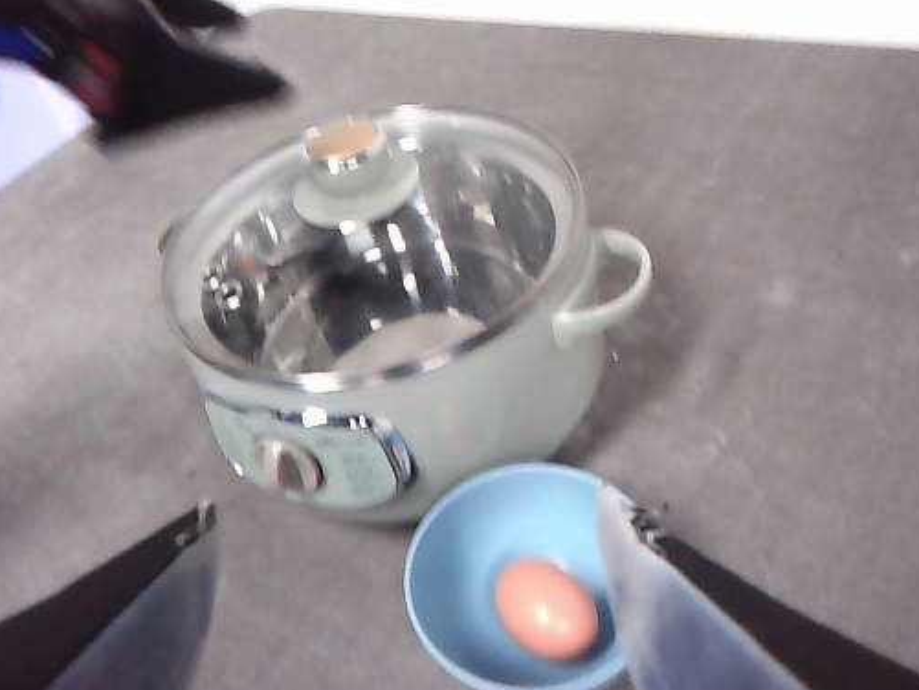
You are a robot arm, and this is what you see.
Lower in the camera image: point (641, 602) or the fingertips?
In the camera image, point (641, 602) appears lower than the fingertips.
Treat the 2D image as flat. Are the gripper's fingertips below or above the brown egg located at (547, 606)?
In the 2D image, the gripper's fingertips are above the brown egg located at (547, 606).
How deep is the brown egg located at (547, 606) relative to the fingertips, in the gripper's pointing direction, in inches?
It's 8.2 inches.
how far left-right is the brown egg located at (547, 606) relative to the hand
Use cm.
6.2 centimetres to the right.
